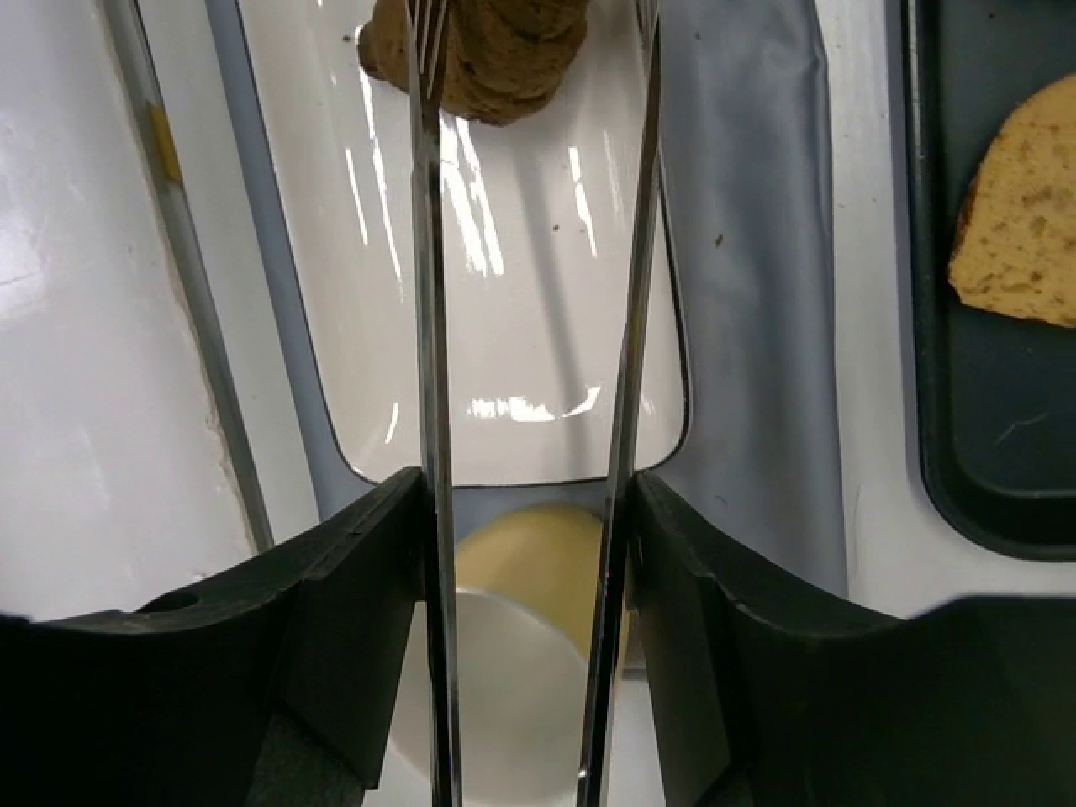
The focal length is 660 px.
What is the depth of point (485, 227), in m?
0.265
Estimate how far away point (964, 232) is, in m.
0.209
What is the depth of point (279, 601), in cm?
7.6
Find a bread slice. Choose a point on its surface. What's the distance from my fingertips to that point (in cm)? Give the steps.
Where the fingertips would meet: at (526, 483), depth ~ 14.9 cm
Bread slice: at (1014, 253), depth ~ 20.5 cm
Forward = object depth - fingertip depth = 20.5 - 14.9 = 5.6 cm
Right of the fingertips ~ 15.1 cm
Down from the fingertips ~ -6.5 cm
Straight-line distance = sqrt(forward**2 + right**2 + down**2) = sqrt(5.6**2 + 15.1**2 + (-6.5)**2) = 17.4 cm
